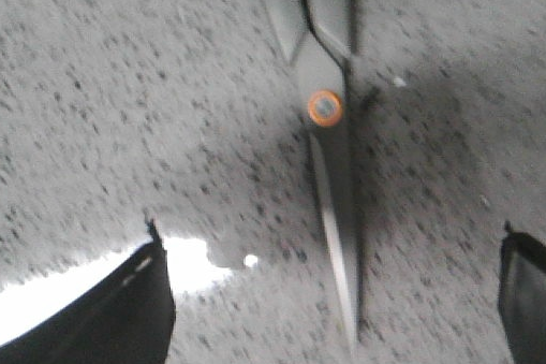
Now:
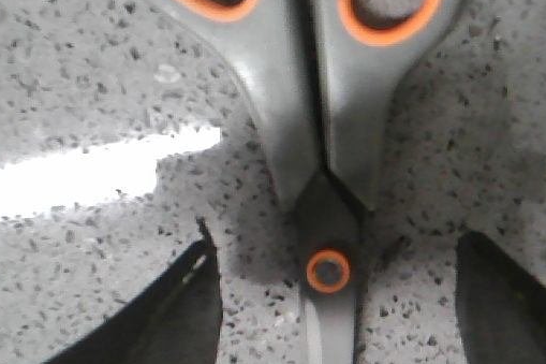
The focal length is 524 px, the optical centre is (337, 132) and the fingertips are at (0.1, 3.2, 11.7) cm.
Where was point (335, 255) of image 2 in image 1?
[328, 93]
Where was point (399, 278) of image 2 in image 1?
[378, 121]
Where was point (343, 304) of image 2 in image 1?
[339, 134]
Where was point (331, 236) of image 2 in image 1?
[324, 82]
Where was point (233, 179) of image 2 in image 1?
[246, 57]
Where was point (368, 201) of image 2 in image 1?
[346, 53]
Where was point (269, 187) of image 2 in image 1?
[273, 59]
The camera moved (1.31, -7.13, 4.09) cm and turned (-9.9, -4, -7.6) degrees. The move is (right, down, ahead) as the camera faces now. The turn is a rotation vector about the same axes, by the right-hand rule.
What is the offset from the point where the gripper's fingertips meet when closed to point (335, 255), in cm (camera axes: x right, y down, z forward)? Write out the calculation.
In image 1: (328, 93)
Lens distortion: small
Without the rotation = (328, 93) rotated by (9.9, 4, 7.6) degrees = (376, 2)
Shift in y = 2 − 255 = -253 px
Pixels from centre = 2 − 132 = -130 px
Depth = (focal length × move down − pixels from centre × move ahead) ÷ shift = (524 × (-7.13) − (-130) × 4.09) ÷ (-253) = (-3736.12 − (-531.7)) ÷ (-253) = -3204.42 ÷ (-253) = 12.7 cm
Right of the camera = (x − centre x) × depth ÷ focal length = (335 − 337) × 12.7 ÷ 524 = 0.0 cm
Down from the camera = (y − centre y) × depth ÷ focal length = (255 − 132) × 12.7 ÷ 524 = 3.0 cm
Offset = (right, down, depth) − fingertips = (0.0, 3.0, 12.7) − (0.1, 3.2, 11.7) = (-0.1, -0.2, 1.0) cm
Between the fingers? maybe
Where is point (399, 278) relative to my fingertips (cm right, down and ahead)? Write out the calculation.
In image 1: (378, 121)
Lens distortion: small
Without the rotation = (378, 121) rotated by (9.9, 4, 7.6) degrees = (423, 37)
Shift in y = 37 − 278 = -241 px
Pixels from centre = 37 − 132 = -95 px
Depth = (focal length × move down − pixels from centre × move ahead) ÷ shift = (524 × (-7.13) − (-95) × 4.09) ÷ (-241) = (-3736.12 − (-388.55)) ÷ (-241) = -3347.57 ÷ (-241) = 13.9 cm
Right of the camera = (x − centre x) × depth ÷ focal length = (399 − 337) × 13.9 ÷ 524 = 1.6 cm
Down from the camera = (y − centre y) × depth ÷ focal length = (278 − 132) × 13.9 ÷ 524 = 3.9 cm
Offset = (right, down, depth) − fingertips = (1.6, 3.9, 13.9) − (0.1, 3.2, 11.7) = (1.5, 0.7, 2.2) cm
Between the fingers? no
